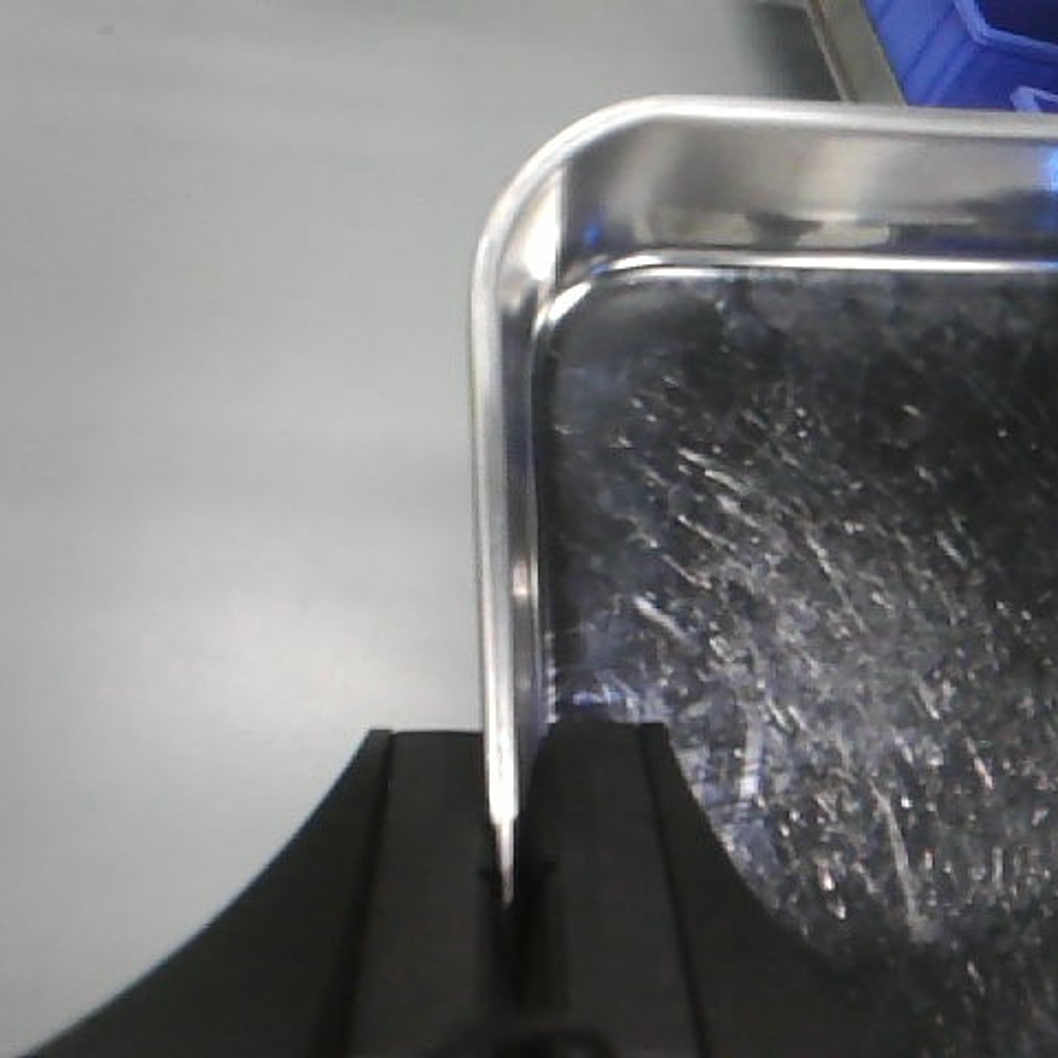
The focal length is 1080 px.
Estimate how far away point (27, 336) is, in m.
1.34
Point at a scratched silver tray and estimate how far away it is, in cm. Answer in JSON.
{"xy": [851, 391], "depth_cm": 21.0}
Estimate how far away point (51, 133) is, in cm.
139.1
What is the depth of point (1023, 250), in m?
0.22
